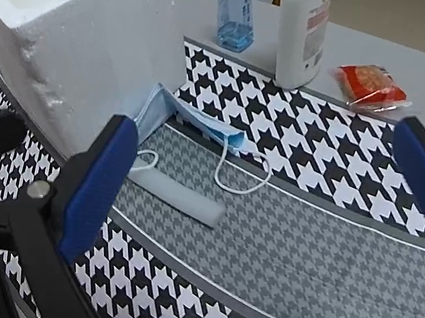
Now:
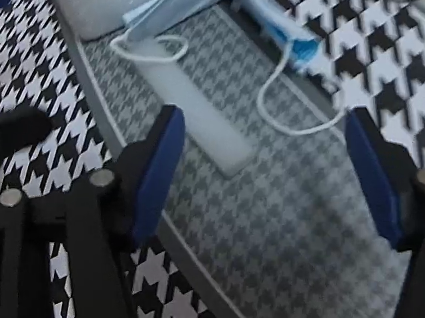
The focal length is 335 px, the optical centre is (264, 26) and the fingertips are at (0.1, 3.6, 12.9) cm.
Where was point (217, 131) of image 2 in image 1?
[196, 203]
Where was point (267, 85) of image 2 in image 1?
[218, 167]
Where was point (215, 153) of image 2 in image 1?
[199, 216]
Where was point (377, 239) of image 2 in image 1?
[321, 240]
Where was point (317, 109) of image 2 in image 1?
[254, 175]
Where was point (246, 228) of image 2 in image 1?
[235, 254]
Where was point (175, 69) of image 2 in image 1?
[155, 172]
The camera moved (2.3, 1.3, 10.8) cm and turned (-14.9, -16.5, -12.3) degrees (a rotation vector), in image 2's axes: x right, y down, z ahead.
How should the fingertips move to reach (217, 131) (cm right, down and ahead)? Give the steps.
Match in image 1: (196, 203)
Lens distortion: too large to triangulate
Depth by eye ≈ 17.2 cm
Right of the camera ≈ -2.5 cm
Down from the camera ≈ 5.7 cm
From the fingertips = (right, down, depth) − fingertips = (-2.5, 5.7, 17.2) − (0.1, 3.6, 12.9) = (-2.6, 2.1, 4.3) cm
Between the fingers? no
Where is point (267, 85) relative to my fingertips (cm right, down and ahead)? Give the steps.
Match in image 1: (218, 167)
Lens distortion: too large to triangulate
Depth by eye ≈ 18.9 cm
Right of the camera = (x − centre x) × depth ÷ focal length = (267 − 264) × 18.9 ÷ 335 = 0.2 cm
Down from the camera = (y − centre y) × depth ÷ focal length = (85 − 26) × 18.9 ÷ 335 = 3.3 cm
From the fingertips = (right, down, depth) − fingertips = (0.2, 3.3, 18.9) − (0.1, 3.6, 12.9) = (0.1, -0.3, 6.0) cm
Between the fingers? no
